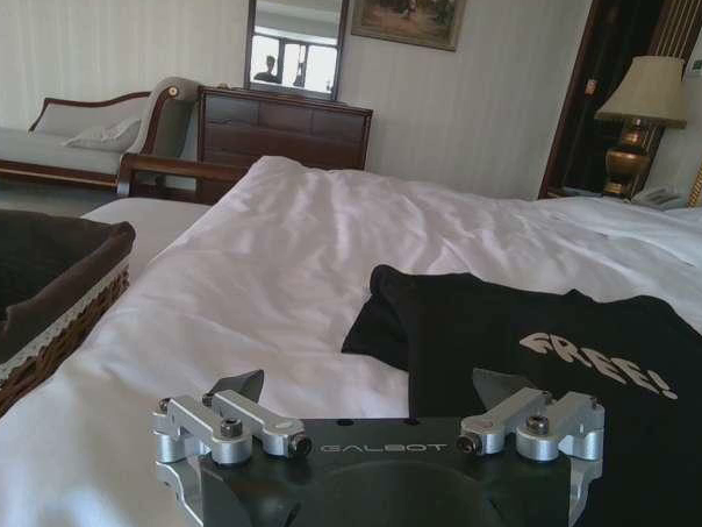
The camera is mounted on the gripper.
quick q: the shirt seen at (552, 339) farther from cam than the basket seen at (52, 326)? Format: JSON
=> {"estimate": true}
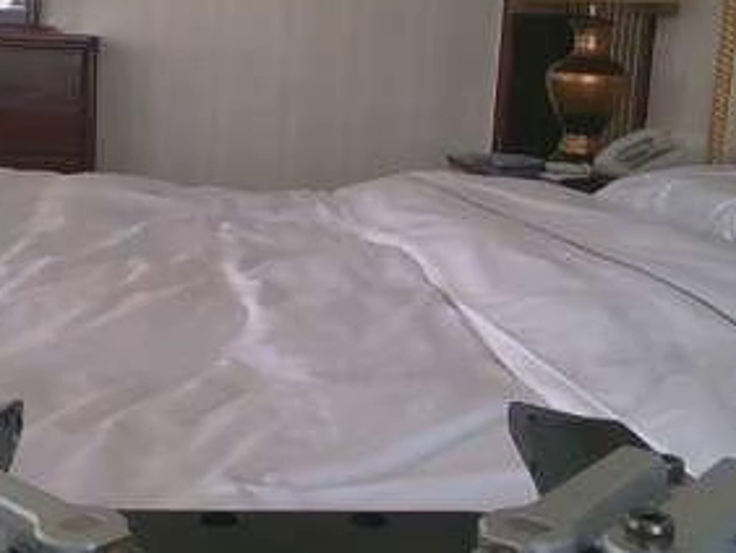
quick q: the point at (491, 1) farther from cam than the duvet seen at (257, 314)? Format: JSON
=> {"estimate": true}
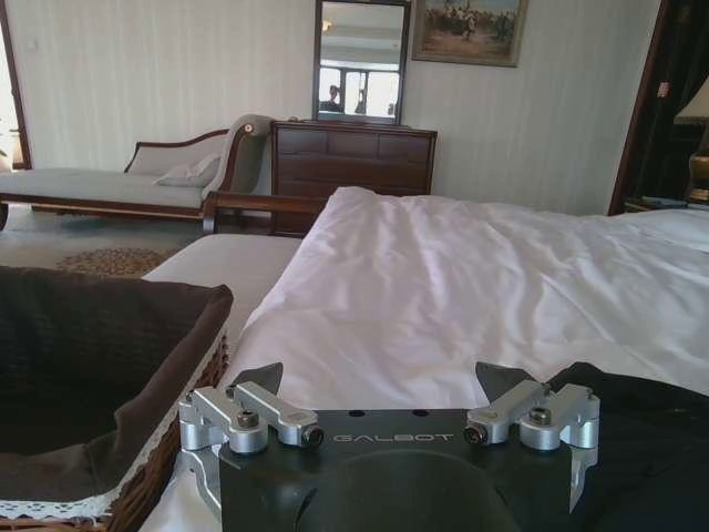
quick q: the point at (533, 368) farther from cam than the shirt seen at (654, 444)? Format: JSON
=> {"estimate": true}
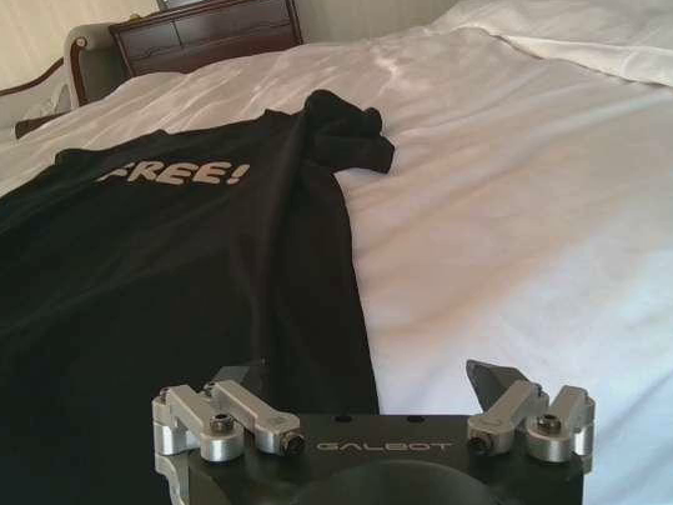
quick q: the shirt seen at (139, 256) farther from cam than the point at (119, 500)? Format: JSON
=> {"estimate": true}
